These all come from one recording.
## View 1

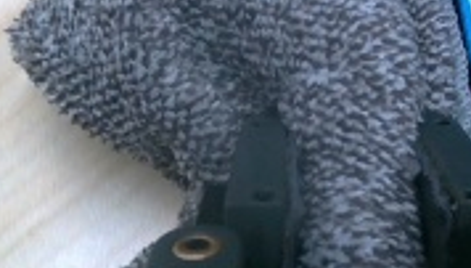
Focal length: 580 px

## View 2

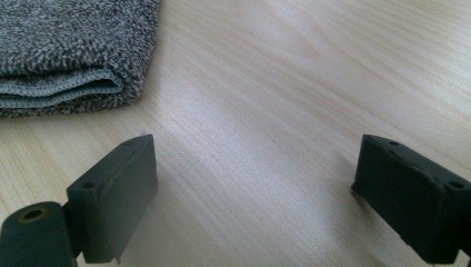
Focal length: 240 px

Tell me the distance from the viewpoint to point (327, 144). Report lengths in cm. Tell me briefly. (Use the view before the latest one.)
Somewhere near 7.9 cm.

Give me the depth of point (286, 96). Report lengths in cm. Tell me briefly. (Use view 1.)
Estimated at 8.5 cm.

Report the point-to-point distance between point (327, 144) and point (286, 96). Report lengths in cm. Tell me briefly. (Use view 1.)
I get 1.0 cm.

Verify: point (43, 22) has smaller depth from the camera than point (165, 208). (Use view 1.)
yes

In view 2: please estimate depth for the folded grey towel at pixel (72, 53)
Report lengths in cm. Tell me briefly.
Close to 10.5 cm.

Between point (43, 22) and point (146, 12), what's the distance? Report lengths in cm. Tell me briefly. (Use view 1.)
Close to 1.9 cm.

